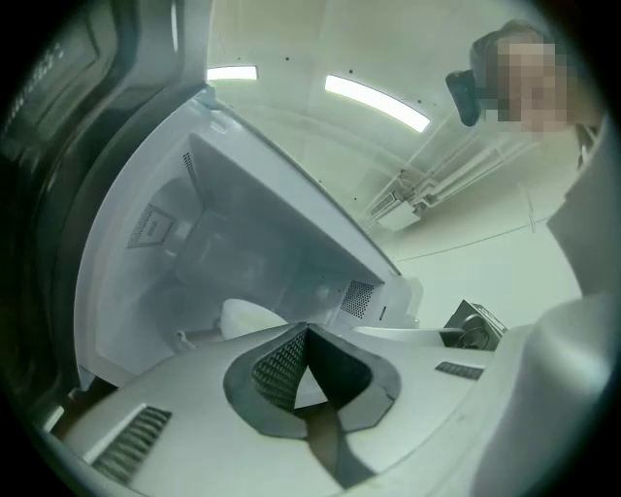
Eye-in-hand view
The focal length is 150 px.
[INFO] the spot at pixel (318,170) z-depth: 3.2 m
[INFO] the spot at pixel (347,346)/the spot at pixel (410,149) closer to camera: The spot at pixel (347,346)
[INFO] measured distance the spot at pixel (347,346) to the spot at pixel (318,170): 3.7 m
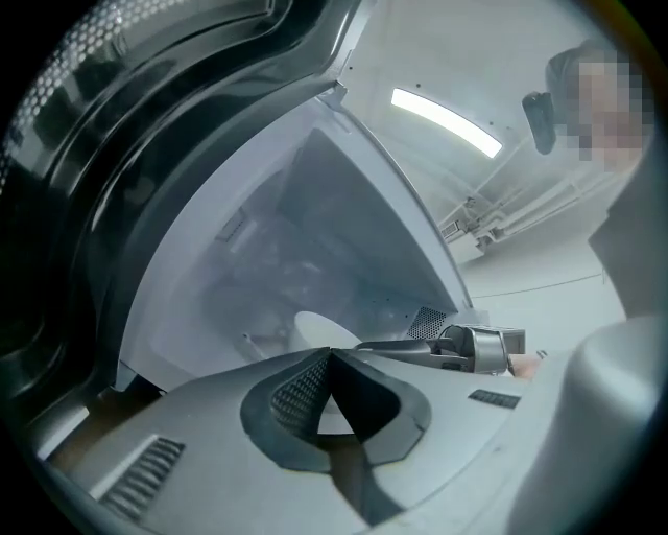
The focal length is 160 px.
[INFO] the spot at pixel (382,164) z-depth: 0.1 m
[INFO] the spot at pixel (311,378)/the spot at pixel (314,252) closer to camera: The spot at pixel (311,378)
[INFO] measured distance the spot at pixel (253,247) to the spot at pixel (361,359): 0.3 m
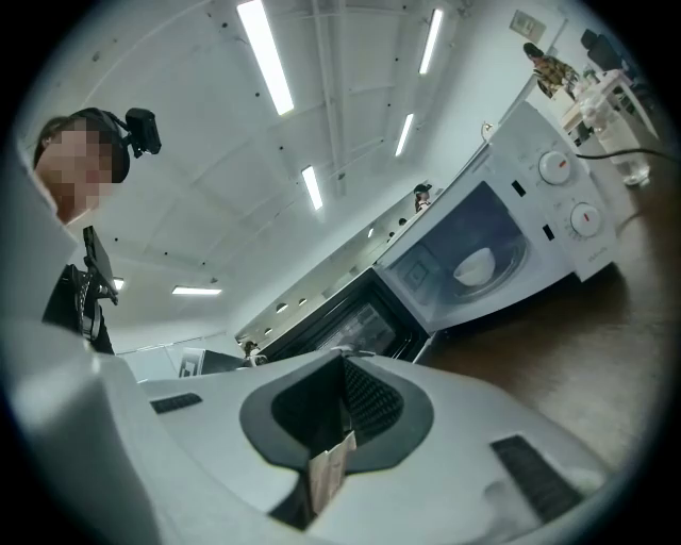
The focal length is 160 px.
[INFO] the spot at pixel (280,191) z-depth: 3.1 m
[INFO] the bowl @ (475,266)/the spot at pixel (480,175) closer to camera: The spot at pixel (480,175)
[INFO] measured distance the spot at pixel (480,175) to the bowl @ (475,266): 0.2 m
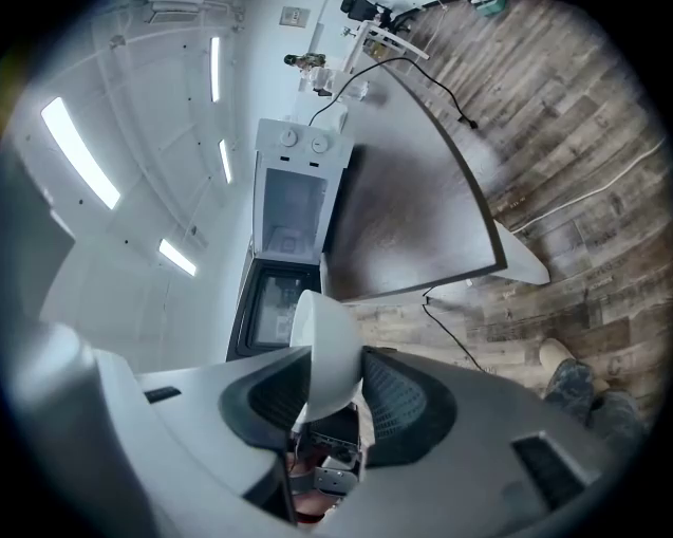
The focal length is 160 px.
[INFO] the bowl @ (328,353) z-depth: 0.1 m
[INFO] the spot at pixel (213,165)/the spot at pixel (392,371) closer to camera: The spot at pixel (392,371)
